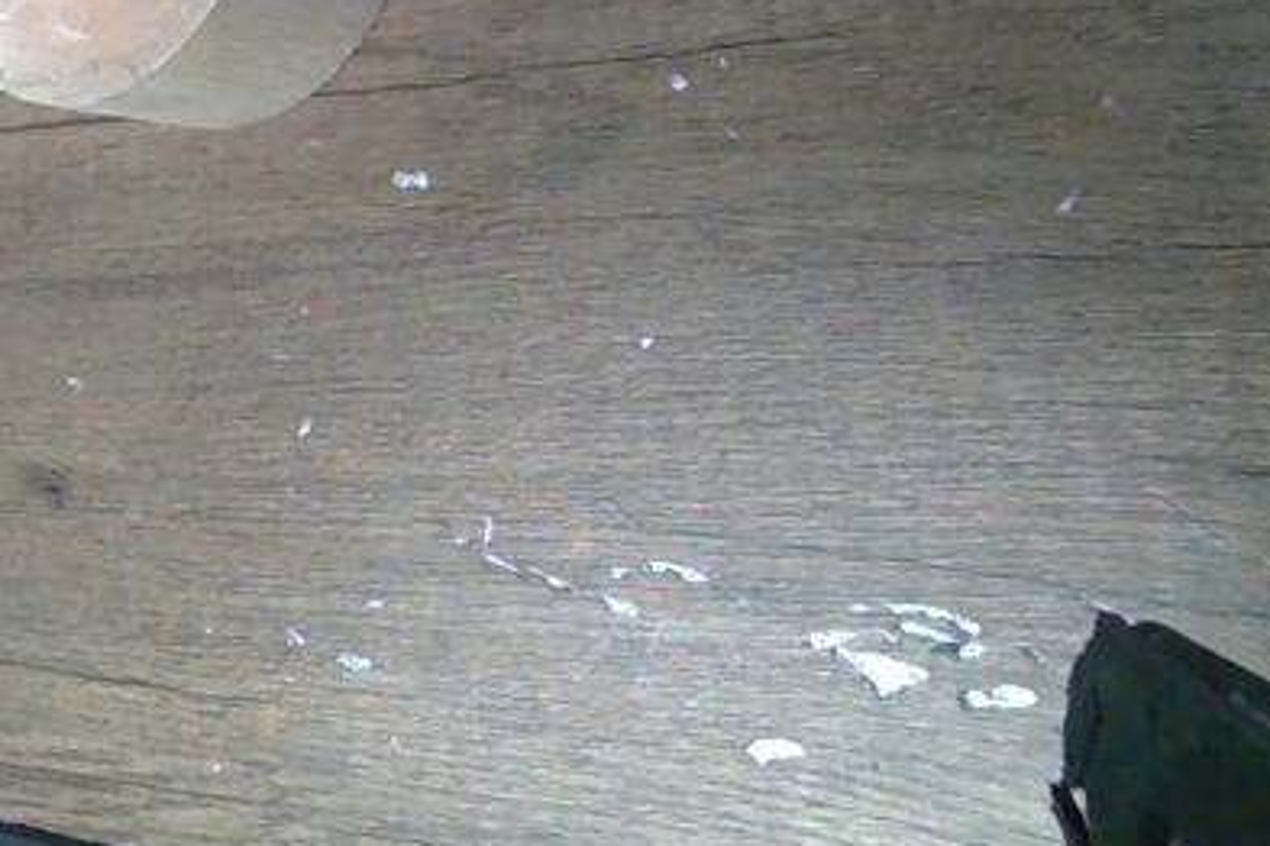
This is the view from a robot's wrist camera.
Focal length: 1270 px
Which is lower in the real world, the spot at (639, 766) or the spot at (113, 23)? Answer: the spot at (639, 766)
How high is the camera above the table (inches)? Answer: roughly 9.1 inches
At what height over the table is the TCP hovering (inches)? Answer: roughly 5.8 inches
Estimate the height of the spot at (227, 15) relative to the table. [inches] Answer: roughly 1.8 inches
